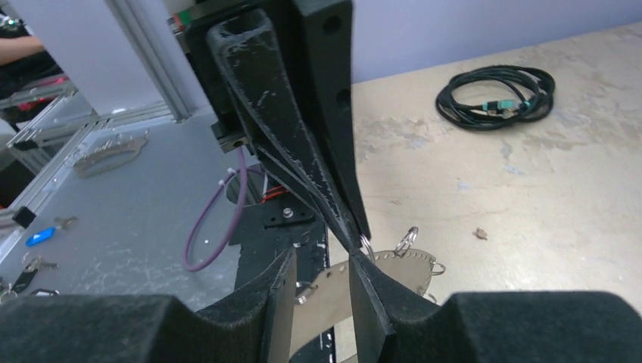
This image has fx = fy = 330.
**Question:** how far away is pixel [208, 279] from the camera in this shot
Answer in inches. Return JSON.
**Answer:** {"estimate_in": 15.6}

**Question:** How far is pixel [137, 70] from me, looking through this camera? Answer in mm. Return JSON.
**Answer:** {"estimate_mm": 794}

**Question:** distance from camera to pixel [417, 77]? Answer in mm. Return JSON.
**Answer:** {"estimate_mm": 645}

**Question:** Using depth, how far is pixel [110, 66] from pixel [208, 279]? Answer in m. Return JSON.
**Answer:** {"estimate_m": 0.672}

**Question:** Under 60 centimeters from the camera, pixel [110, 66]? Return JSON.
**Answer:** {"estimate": false}

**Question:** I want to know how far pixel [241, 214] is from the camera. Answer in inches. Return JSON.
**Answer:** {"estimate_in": 18.3}

